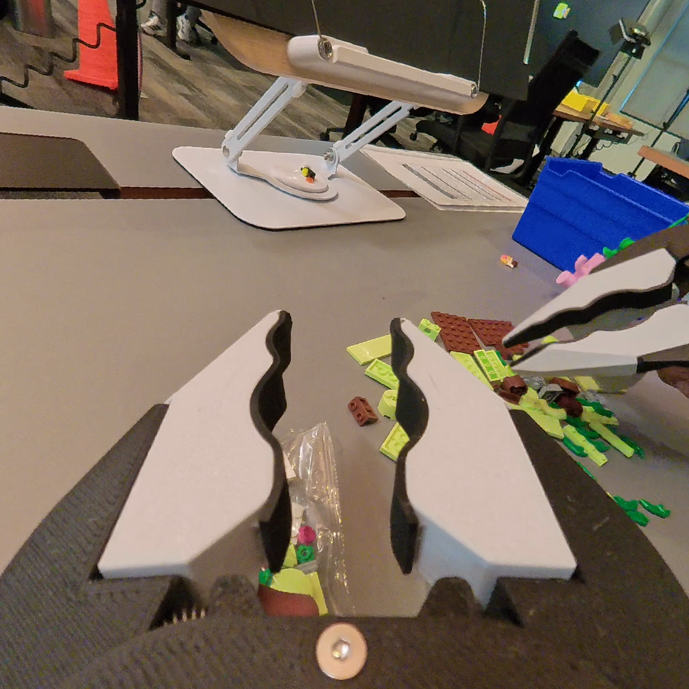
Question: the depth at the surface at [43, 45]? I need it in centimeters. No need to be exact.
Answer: 279cm

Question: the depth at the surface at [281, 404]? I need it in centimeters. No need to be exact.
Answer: 10cm

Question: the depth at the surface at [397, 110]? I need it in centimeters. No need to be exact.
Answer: 45cm

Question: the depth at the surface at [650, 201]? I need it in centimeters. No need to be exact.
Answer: 61cm

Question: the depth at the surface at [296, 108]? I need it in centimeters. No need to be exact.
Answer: 356cm

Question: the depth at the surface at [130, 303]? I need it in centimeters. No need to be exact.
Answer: 25cm

